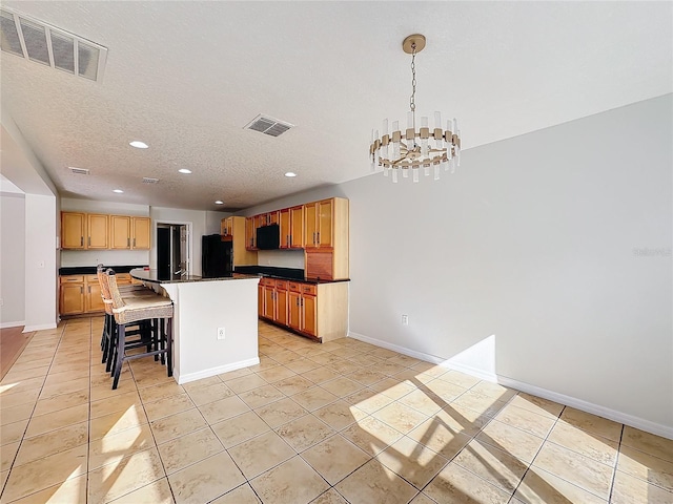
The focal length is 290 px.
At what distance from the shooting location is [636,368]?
2.26 m

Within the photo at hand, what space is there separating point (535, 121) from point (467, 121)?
23.2 inches

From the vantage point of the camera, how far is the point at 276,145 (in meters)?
3.16

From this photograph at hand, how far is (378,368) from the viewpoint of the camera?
3.39 metres

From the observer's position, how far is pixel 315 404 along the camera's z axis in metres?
2.54

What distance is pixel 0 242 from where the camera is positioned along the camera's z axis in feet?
16.6

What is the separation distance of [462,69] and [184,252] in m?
7.76

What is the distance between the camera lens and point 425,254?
11.9ft

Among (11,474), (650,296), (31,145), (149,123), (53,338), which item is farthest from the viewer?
(53,338)

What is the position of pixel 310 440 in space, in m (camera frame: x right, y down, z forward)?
(-0.18, 1.32, 2.06)

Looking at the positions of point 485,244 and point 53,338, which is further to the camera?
point 53,338

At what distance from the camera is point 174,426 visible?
222 centimetres

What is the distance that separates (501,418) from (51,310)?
6639 millimetres

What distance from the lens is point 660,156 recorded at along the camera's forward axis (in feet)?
7.09

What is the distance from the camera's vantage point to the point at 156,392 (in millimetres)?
2781

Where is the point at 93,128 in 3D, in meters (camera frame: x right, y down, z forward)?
(-2.25, -1.14, 2.72)

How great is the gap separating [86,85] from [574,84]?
11.1 feet

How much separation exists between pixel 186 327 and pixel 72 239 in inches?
195

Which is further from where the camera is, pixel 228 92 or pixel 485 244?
pixel 485 244

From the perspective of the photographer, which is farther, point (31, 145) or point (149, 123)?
point (31, 145)

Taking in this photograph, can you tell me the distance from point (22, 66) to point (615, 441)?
466 cm

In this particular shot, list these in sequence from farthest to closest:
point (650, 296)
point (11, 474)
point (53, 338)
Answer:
point (53, 338), point (650, 296), point (11, 474)

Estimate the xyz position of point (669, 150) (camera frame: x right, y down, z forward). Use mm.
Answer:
(2409, -735, 2129)
